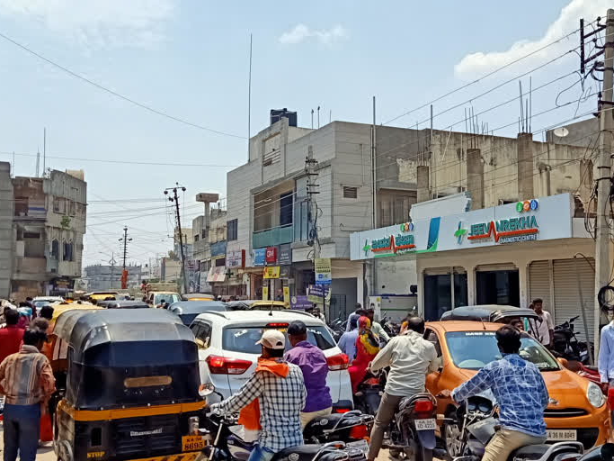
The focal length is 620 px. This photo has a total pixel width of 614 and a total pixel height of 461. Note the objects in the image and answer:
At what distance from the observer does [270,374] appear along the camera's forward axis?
442cm

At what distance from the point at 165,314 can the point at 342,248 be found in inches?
886

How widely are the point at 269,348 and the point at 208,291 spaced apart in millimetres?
49911

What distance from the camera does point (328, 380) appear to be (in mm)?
7596

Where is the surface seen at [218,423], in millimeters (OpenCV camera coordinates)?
(-739, 1600, 5179)

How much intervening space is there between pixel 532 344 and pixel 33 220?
160 feet

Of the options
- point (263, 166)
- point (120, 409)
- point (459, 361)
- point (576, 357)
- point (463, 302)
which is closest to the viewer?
point (120, 409)

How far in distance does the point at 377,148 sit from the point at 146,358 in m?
25.0

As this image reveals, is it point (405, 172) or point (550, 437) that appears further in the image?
point (405, 172)

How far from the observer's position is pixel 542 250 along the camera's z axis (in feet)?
60.2

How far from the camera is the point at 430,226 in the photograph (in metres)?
20.6

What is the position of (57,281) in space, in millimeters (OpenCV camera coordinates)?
(-20981, 4264, 52303)

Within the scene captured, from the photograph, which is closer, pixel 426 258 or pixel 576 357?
pixel 576 357

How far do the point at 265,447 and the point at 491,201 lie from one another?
25.7m

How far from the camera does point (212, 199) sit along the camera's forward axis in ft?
215

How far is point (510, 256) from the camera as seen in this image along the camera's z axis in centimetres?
1949

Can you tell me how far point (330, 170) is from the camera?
2951cm

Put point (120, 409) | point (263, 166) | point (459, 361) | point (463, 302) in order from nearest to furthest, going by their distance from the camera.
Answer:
point (120, 409) → point (459, 361) → point (463, 302) → point (263, 166)

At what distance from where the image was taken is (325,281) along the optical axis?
23.0 metres

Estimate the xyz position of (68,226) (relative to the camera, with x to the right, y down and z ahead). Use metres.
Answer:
(-20.25, -0.34, 52.96)

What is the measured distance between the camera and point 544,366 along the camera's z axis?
25.6ft

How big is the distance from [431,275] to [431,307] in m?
1.19

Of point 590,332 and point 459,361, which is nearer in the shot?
point 459,361
